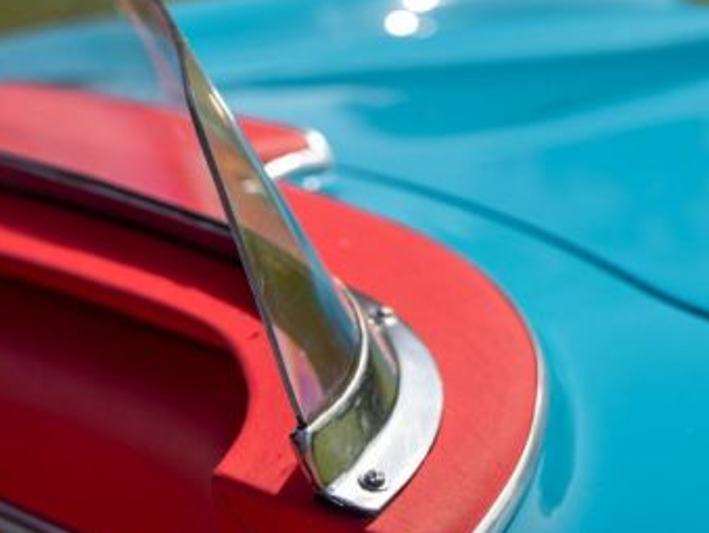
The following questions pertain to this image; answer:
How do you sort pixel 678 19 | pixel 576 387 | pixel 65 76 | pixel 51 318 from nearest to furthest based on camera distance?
1. pixel 576 387
2. pixel 51 318
3. pixel 65 76
4. pixel 678 19

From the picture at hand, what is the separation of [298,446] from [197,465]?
32 centimetres

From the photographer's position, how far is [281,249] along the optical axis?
1.17 metres

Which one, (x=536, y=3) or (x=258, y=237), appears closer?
(x=258, y=237)

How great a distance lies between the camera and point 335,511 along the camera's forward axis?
1.05 metres

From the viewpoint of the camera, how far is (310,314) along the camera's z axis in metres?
1.16

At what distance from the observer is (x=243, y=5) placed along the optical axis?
296 centimetres

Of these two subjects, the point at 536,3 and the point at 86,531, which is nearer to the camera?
the point at 86,531

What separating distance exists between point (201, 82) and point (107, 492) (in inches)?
17.0

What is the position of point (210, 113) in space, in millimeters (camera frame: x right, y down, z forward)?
(-115, -122, 1183)

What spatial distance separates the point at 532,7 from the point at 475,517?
1.99 metres

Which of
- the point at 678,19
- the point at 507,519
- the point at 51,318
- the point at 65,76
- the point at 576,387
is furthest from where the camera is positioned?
the point at 678,19

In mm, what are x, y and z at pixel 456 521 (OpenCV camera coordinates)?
(74, 183, 1064)

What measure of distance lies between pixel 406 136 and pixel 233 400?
599 mm

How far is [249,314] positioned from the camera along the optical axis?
1311 mm

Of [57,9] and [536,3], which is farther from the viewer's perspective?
[536,3]

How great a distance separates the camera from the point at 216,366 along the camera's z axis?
143cm

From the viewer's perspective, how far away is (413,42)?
2.55m

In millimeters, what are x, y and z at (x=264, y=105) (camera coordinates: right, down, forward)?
(-127, -228, 2087)

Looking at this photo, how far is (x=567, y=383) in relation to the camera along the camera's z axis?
129 centimetres

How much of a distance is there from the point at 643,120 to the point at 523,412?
2.40 feet

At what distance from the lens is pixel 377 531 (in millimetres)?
1031

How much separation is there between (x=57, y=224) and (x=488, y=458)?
0.62 meters
